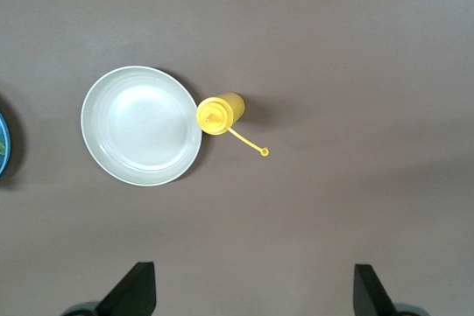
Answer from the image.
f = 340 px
Prompt: How much more forward travel do the fingers need to be level with the yellow squeeze bottle? (Unit: mm) A rough figure will do. Spell it out.
Response: Two hundred seventy-two millimetres

Prompt: How far to the side of the end effector does the yellow squeeze bottle lie? (Unit: mm) A rough figure will do. Spell it out.
Response: Sixty-four millimetres left

